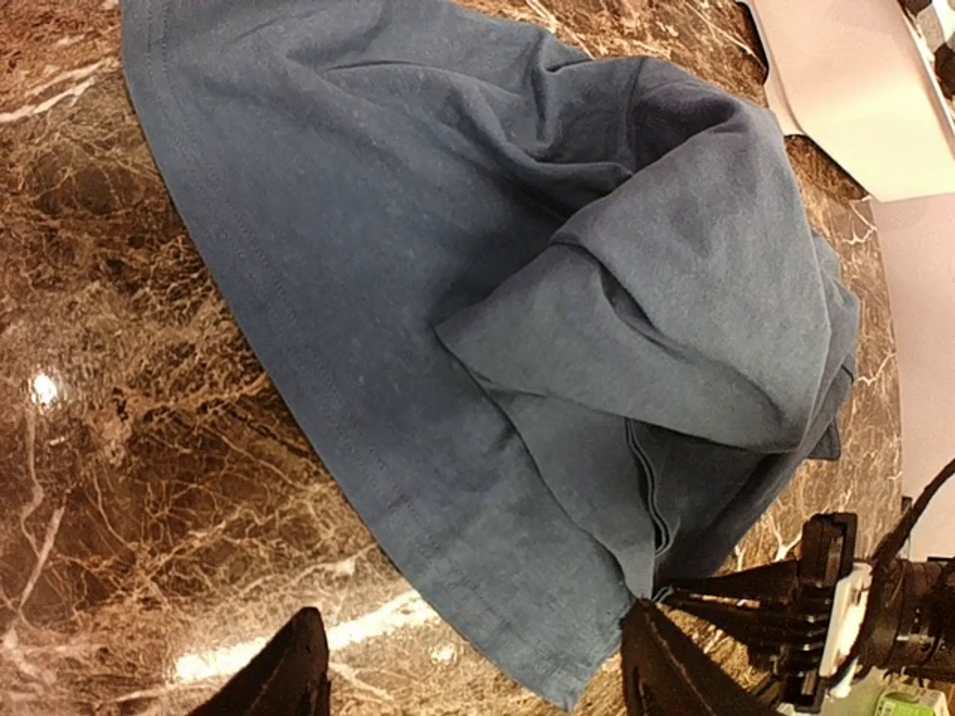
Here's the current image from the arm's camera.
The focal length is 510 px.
Say whether the blue fabric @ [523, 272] is less than 30 centimeters from the pincer tips. -> yes
